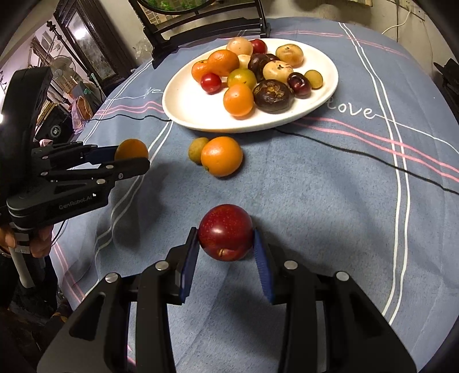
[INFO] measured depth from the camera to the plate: 0.23 metres.
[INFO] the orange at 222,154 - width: 0.04 metres.
